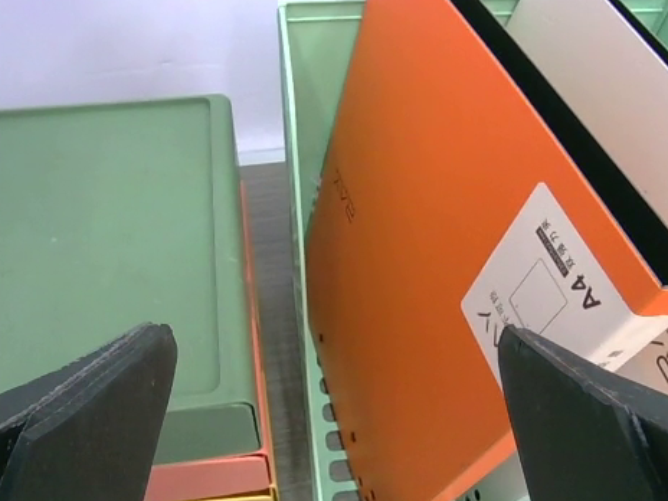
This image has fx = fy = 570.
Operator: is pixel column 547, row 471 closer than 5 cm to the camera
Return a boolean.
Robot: False
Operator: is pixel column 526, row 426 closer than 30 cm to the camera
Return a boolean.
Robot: True
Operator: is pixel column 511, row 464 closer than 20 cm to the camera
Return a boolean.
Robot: False
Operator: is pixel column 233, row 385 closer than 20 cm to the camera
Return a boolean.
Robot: False
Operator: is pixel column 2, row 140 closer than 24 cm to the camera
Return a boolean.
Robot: False
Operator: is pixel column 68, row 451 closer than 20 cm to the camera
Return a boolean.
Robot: True
